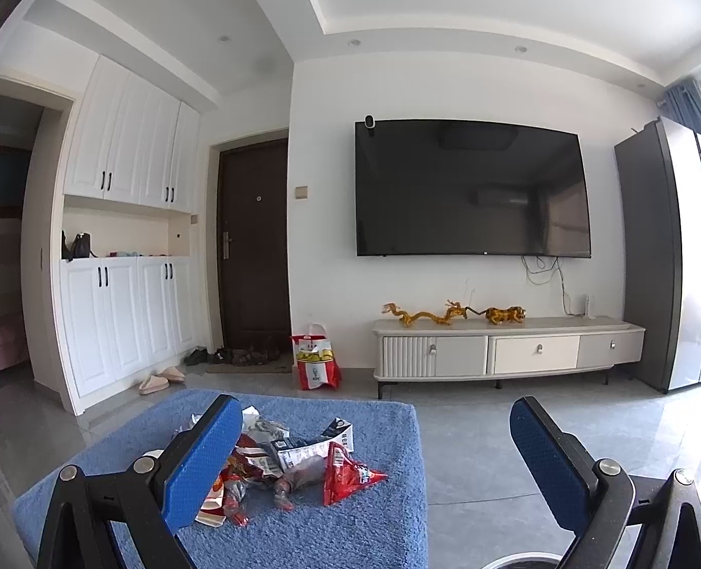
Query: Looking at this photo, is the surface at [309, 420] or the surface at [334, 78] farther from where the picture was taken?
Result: surface at [334, 78]
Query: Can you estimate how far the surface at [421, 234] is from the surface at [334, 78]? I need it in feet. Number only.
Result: 4.4
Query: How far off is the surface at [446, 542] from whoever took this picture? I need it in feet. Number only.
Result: 2.1
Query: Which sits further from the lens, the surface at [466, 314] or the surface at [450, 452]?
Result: surface at [466, 314]
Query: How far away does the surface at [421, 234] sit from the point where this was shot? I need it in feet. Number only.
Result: 6.1
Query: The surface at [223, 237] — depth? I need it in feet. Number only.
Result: 9.4
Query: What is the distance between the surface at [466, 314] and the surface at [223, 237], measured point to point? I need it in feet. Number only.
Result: 7.6
